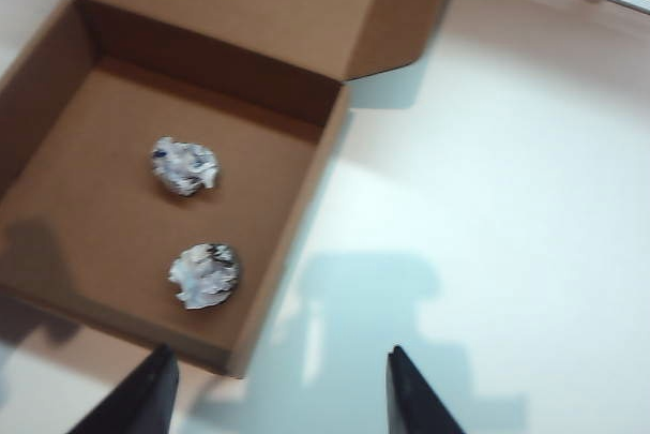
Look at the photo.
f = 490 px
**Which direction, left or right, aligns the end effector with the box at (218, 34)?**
Left.

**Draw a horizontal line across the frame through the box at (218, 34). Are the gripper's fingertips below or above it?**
Below.

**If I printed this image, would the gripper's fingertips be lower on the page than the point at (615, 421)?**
No.

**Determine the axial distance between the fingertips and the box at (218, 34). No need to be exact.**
Approx. 10 inches.

